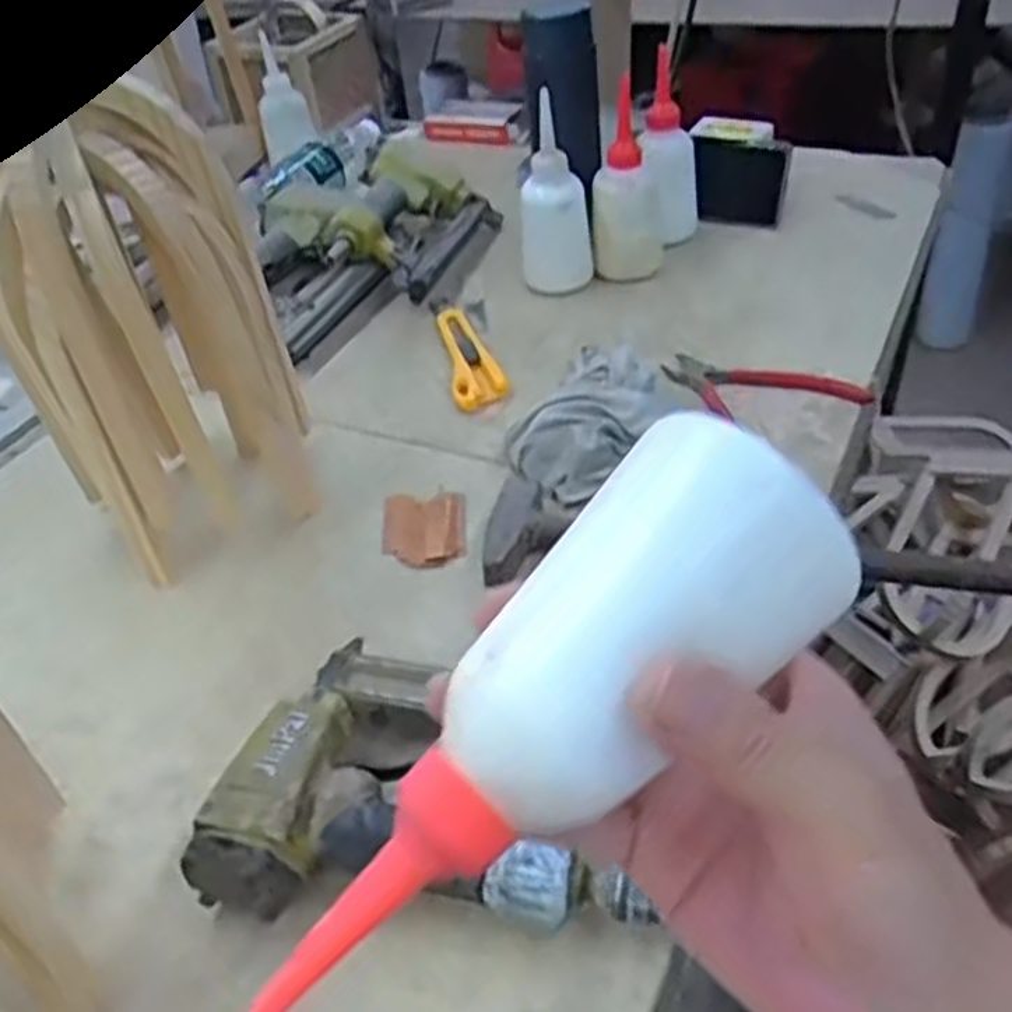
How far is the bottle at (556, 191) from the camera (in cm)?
84.5
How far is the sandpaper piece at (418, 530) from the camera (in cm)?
66.0
